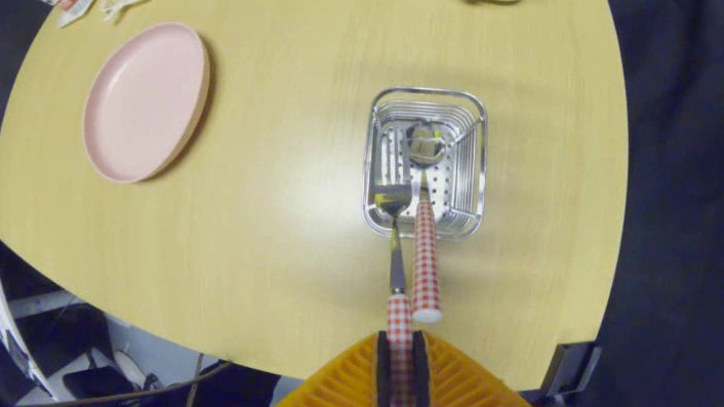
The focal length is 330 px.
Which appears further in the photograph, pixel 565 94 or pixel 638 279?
pixel 638 279

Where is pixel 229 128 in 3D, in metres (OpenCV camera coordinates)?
(-0.141, -0.087, 0.318)

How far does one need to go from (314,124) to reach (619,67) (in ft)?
1.220

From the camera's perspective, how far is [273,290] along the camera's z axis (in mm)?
302

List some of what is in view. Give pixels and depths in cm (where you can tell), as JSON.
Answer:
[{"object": "spoon", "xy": [424, 228]}, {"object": "pink plate", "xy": [145, 102], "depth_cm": 32.4}, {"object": "wire cutlery holder", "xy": [427, 163]}, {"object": "round wooden table", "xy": [280, 228], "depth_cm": 30.5}]

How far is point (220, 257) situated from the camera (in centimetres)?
30.9

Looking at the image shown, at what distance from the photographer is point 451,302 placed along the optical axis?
28.3 centimetres

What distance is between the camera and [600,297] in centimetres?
26.6

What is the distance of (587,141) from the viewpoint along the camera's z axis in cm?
27.9

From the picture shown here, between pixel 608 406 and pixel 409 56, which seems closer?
pixel 409 56

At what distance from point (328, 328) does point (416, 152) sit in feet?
0.669

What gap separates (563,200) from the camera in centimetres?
27.8

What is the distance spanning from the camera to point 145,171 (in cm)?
31.3

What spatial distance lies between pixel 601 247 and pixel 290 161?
328 millimetres

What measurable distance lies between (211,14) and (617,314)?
84.2 centimetres

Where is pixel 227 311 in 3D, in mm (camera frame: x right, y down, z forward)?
(-143, 126, 305)

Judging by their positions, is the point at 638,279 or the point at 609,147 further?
the point at 638,279

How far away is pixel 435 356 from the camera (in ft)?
0.382
